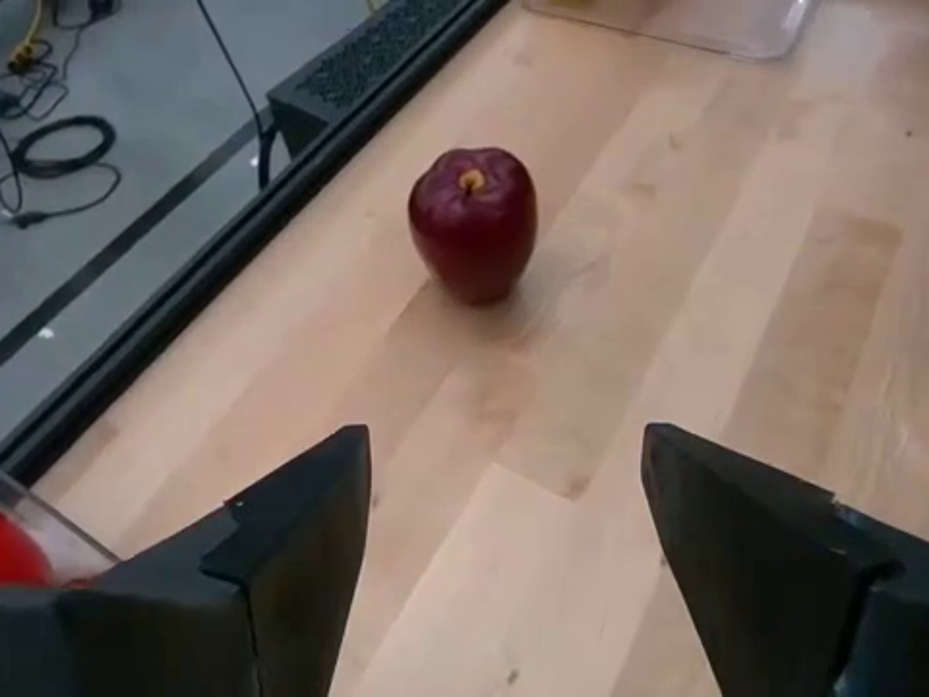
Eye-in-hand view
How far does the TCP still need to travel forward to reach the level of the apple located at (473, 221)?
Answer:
0.221 metres
